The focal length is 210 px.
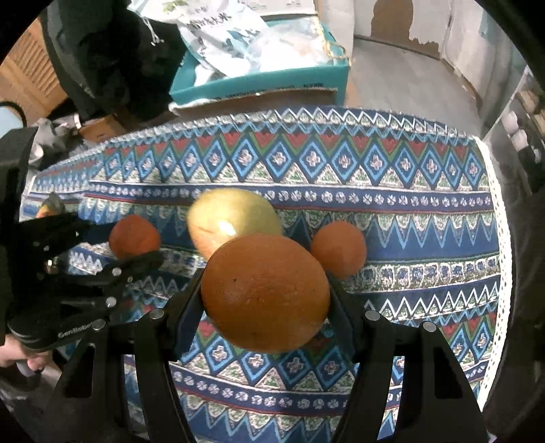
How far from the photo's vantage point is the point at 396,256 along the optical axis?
17.2 centimetres

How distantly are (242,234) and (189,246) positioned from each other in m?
0.091

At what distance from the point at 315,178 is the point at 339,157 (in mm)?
36

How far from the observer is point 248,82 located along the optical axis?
1.046 ft

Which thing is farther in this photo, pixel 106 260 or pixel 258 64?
pixel 258 64

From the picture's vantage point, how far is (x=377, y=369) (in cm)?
4.4

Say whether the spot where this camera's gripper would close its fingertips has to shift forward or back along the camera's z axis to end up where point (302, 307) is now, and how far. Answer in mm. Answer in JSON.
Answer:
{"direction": "back", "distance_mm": 51}

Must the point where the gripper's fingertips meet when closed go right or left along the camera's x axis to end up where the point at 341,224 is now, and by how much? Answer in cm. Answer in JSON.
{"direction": "right", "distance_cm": 5.9}

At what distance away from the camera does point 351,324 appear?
0.224ft

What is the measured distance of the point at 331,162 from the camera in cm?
20.8

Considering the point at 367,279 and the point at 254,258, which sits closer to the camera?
the point at 254,258

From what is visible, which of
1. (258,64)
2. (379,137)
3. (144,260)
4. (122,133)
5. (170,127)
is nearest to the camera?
(144,260)

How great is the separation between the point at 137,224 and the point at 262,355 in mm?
160

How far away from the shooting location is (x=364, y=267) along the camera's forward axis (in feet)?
0.582

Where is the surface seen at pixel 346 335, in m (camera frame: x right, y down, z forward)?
(0.032, 0.044, 0.068)

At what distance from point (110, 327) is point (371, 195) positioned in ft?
0.751

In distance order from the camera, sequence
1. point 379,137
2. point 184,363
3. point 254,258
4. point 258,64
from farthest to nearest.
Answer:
point 258,64, point 379,137, point 184,363, point 254,258

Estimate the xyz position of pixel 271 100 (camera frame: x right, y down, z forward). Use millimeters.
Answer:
(15, -231, 359)

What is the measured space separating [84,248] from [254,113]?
29.1cm

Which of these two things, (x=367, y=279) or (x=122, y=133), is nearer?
(x=367, y=279)

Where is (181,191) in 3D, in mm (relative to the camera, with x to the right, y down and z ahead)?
(-97, -34, 234)

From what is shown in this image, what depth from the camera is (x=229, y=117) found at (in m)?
0.225

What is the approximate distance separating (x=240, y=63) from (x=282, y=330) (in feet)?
1.510

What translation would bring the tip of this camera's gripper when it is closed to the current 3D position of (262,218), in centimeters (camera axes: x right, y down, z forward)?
(-0.2, -3.8, 3.0)

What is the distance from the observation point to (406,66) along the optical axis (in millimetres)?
744

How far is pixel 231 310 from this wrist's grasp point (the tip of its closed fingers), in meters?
0.052

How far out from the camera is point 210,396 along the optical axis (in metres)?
0.147
